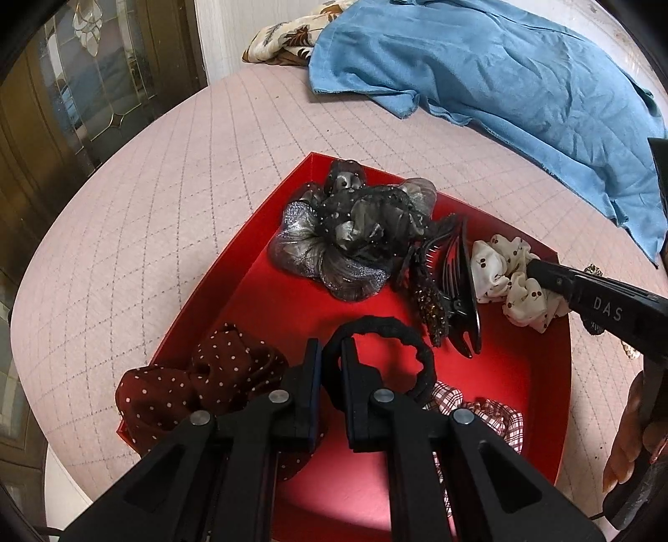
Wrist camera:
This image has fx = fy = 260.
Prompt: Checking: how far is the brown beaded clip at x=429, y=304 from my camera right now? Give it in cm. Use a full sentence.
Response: The brown beaded clip at x=429, y=304 has a depth from the camera of 13.3 centimetres.

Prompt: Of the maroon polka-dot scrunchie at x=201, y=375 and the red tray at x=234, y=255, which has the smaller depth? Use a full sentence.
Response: Between the maroon polka-dot scrunchie at x=201, y=375 and the red tray at x=234, y=255, the lens is nearest to the maroon polka-dot scrunchie.

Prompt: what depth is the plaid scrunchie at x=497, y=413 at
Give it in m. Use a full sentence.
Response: The camera sees the plaid scrunchie at x=497, y=413 at a depth of 0.112 metres.

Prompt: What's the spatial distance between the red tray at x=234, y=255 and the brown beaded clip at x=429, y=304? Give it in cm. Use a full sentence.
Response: The segment joining the red tray at x=234, y=255 and the brown beaded clip at x=429, y=304 has a length of 11.6 centimetres.

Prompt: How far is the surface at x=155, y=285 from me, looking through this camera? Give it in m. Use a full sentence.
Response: Seen from the camera, the surface at x=155, y=285 lies at a depth of 0.163 metres.

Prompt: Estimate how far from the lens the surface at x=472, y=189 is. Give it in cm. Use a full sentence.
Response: The camera sees the surface at x=472, y=189 at a depth of 24.7 centimetres.

